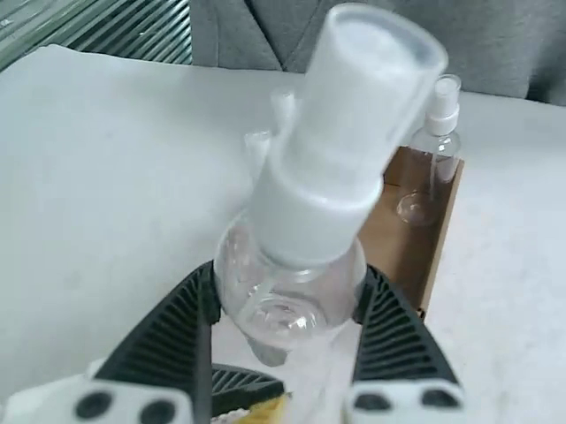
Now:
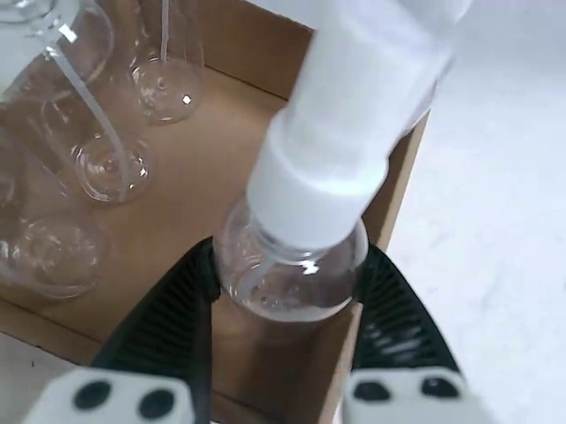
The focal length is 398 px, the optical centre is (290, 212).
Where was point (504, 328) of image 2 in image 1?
[549, 275]
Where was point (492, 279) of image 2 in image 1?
[537, 250]
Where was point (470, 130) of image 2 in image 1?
[511, 172]
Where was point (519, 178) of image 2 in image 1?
[549, 194]
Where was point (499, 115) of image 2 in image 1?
[530, 161]
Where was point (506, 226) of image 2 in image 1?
[543, 221]
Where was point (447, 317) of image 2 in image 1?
[510, 271]
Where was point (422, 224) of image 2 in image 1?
[486, 225]
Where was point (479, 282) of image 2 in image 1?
[529, 252]
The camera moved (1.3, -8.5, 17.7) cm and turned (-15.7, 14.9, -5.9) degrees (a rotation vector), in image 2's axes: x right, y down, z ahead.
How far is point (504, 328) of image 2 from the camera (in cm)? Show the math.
In image 1: (549, 275)
Lens distortion: small
Corrected for the turn = (549, 275) rotated by (15.7, -14.9, 5.9) degrees = (417, 182)
Shift in y = 182 - 328 = -146 px
Pixels from centre = 182 - 212 = -30 px
Depth = (focal length * move down - pixels from centre * move ahead) / shift = (398 * (-8.5) - (-30) * 17.7) / (-146) = (-3383 - (-531)) / (-146) = -2852 / (-146) = 19.5 cm
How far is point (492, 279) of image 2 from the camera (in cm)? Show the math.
In image 1: (537, 250)
Lens distortion: small
Corrected for the turn = (537, 250) rotated by (15.7, -14.9, 5.9) degrees = (412, 159)
Shift in y = 159 - 279 = -120 px
Pixels from centre = 159 - 212 = -53 px
Depth = (focal length * move down - pixels from centre * move ahead) / shift = (398 * (-8.5) - (-53) * 17.7) / (-120) = (-3383 - (-938.1)) / (-120) = -2444.9 / (-120) = 20.4 cm
